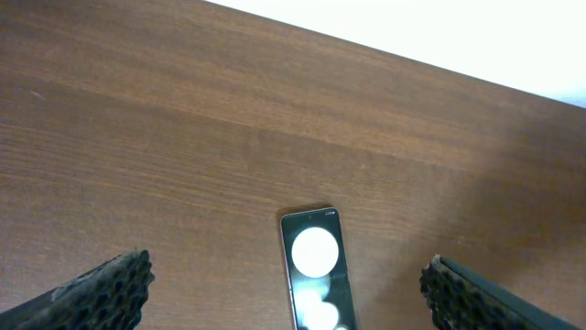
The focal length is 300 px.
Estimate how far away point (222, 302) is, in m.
0.325
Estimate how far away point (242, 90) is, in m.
0.368
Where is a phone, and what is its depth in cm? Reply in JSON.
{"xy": [320, 292], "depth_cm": 34.3}
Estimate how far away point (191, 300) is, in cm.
31.9
